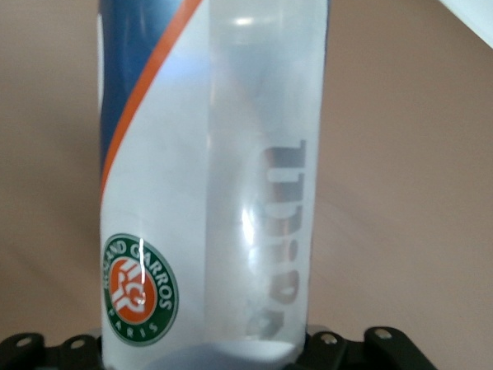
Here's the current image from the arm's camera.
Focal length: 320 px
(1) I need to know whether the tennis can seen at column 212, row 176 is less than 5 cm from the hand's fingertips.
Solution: no
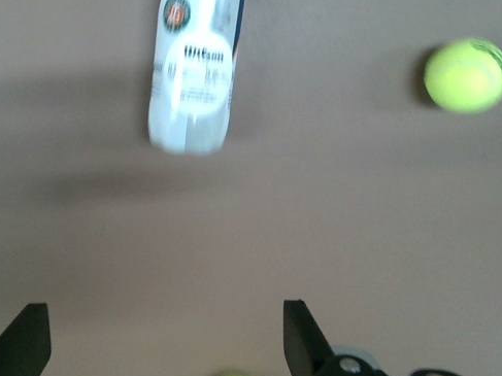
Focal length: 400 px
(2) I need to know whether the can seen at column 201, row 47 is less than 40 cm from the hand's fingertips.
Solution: yes
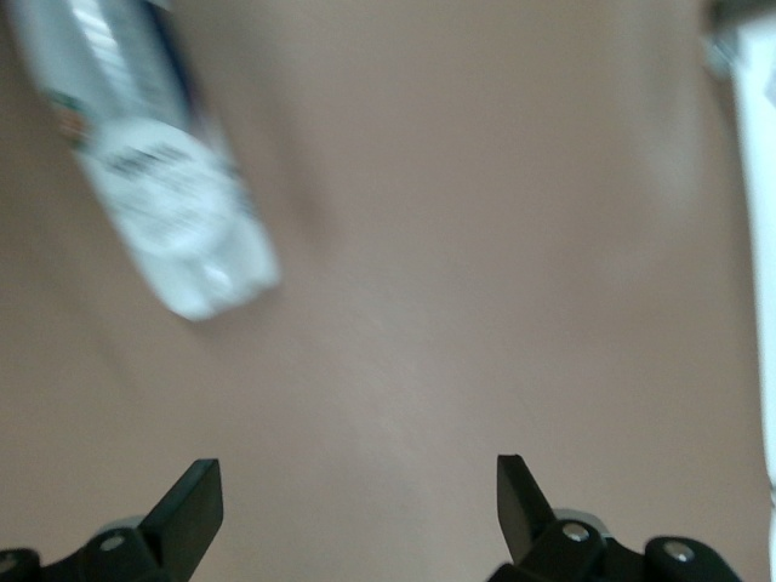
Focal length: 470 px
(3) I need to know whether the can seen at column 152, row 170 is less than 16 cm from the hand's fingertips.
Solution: no
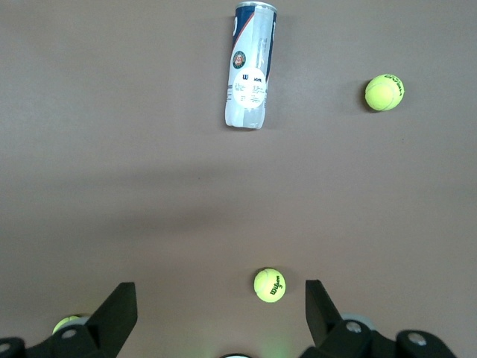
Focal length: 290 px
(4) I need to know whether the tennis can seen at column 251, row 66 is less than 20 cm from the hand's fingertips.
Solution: no
